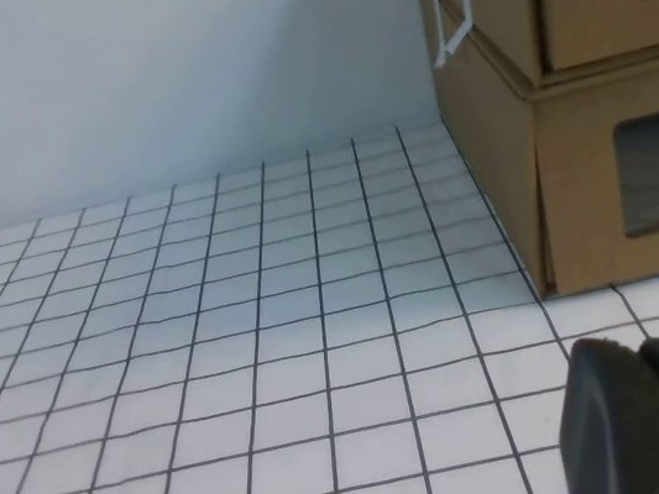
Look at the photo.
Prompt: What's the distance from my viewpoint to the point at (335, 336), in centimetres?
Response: It's 53.1 centimetres away.

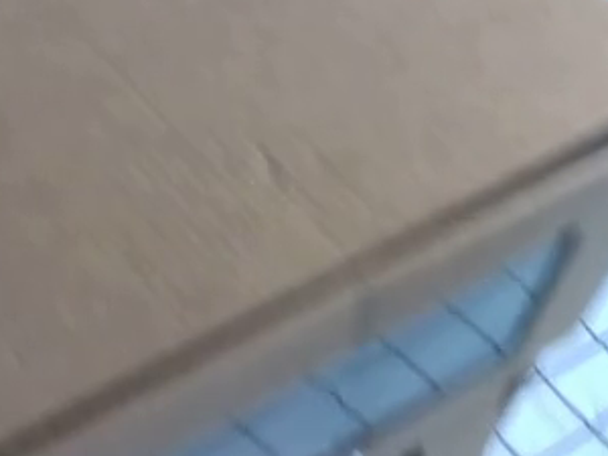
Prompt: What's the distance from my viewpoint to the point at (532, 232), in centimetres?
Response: It's 37.2 centimetres away.

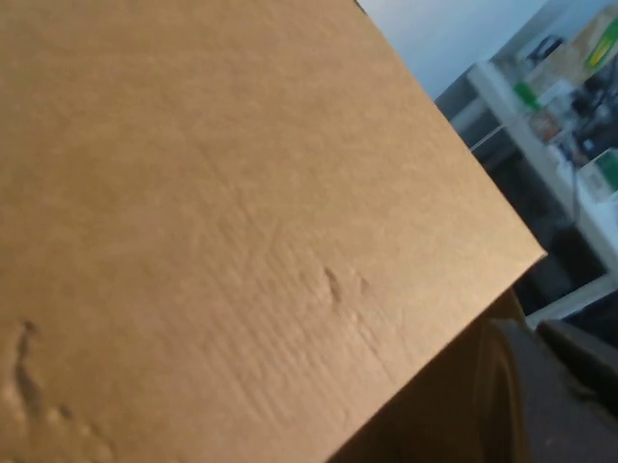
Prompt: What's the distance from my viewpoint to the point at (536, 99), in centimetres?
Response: It's 119.5 centimetres away.

